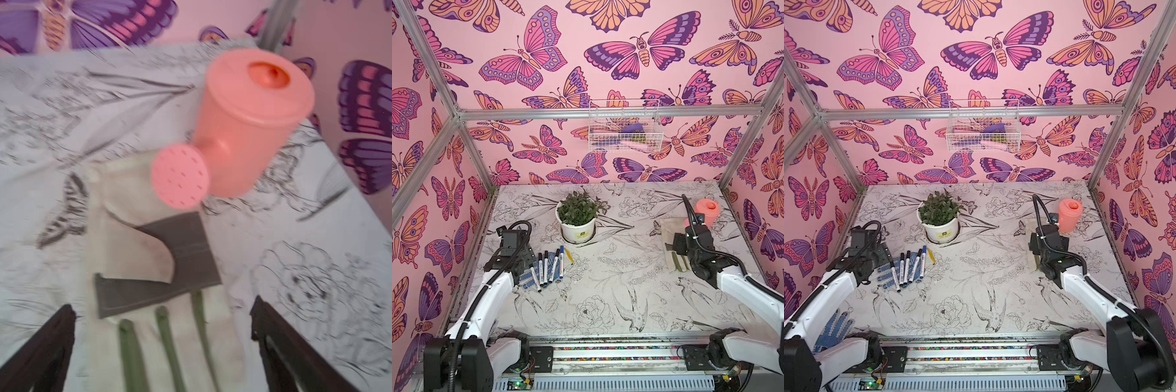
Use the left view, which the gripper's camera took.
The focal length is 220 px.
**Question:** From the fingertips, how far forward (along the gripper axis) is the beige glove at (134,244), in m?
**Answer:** 0.121 m.

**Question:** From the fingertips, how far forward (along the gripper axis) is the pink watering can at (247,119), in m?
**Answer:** 0.117 m.

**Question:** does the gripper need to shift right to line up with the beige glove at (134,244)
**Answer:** No.

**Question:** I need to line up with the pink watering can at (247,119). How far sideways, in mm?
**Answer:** 68 mm to the right.

